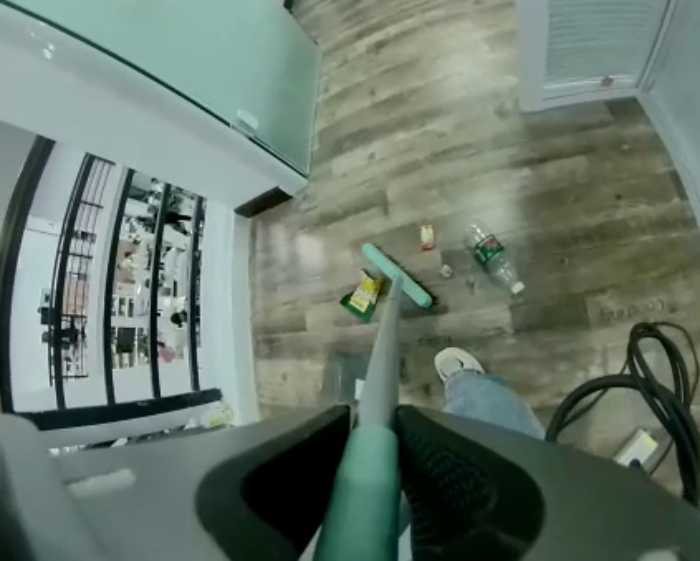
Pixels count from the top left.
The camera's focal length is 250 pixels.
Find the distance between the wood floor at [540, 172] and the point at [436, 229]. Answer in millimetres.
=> Roughly 369 mm in a straight line.
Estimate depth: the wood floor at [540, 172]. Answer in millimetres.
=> Estimated at 590 mm.
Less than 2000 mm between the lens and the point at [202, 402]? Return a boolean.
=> True
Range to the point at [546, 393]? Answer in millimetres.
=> Around 507 mm.
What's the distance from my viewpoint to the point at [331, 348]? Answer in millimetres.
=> That's 872 mm.
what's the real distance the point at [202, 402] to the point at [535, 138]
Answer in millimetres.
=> Estimated: 1600 mm.
